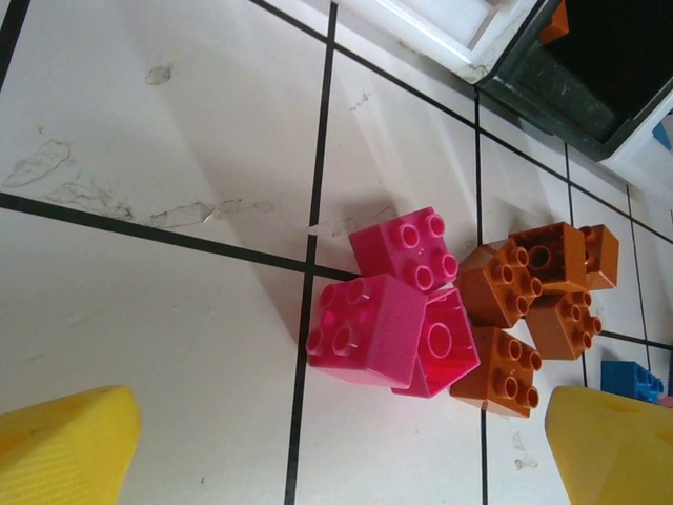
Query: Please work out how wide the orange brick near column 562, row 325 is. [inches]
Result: 1.3
